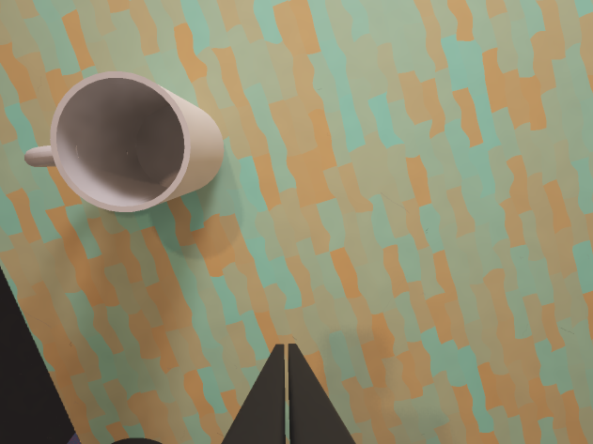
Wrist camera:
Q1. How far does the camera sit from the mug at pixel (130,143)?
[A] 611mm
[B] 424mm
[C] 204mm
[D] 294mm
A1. D

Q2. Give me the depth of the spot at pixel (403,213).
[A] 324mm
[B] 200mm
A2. A

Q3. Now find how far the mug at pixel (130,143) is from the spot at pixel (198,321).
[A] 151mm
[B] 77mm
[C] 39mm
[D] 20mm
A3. A

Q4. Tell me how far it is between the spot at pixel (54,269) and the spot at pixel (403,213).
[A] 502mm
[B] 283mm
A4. B

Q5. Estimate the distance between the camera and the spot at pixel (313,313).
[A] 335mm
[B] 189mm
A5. A

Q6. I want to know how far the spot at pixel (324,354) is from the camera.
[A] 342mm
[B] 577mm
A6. A

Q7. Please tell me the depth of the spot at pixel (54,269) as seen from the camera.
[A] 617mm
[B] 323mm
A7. B

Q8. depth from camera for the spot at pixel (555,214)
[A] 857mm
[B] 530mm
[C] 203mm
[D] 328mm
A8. D

